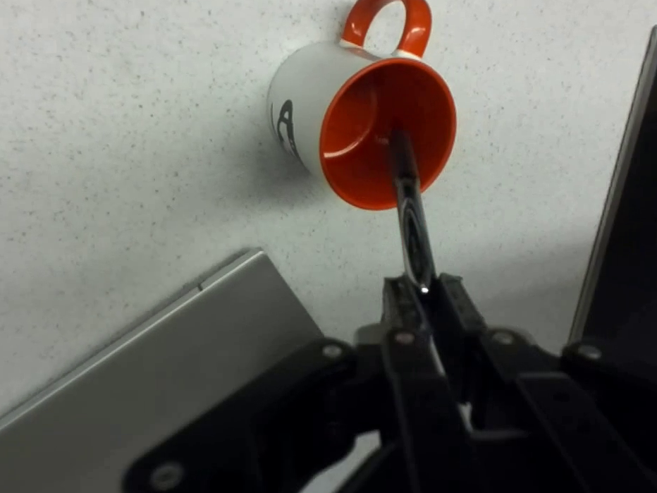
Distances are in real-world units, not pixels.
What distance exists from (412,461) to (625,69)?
0.48 m

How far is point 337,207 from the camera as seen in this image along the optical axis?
39.8 cm

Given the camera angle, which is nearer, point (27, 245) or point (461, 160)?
point (27, 245)

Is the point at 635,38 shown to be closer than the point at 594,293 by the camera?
Yes

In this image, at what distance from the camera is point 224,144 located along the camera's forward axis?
1.133 feet

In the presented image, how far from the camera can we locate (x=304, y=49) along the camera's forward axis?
0.33 m

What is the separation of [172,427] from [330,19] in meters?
0.32

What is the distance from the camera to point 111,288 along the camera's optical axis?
35.9cm

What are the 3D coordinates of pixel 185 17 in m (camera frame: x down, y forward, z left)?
(-0.135, 0.305, 0.084)

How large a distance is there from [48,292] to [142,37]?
0.580ft

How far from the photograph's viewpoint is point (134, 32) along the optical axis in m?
0.30

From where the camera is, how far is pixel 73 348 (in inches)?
14.44

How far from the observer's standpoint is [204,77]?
323 mm

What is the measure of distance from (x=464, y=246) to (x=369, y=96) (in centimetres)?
17.9

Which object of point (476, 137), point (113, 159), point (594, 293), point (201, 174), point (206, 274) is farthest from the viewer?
point (594, 293)

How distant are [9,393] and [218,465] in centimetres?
35.2

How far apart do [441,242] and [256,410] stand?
37.3 cm

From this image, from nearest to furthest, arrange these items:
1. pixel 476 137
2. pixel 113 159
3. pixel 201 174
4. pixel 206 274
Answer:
pixel 113 159
pixel 201 174
pixel 206 274
pixel 476 137

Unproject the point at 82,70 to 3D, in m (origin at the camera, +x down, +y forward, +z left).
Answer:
(-0.101, 0.298, 0.141)

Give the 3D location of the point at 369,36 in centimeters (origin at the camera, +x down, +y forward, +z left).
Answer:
(-14.2, 35.1, -2.8)

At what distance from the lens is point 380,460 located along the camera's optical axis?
91 millimetres

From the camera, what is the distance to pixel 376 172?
13.06 inches
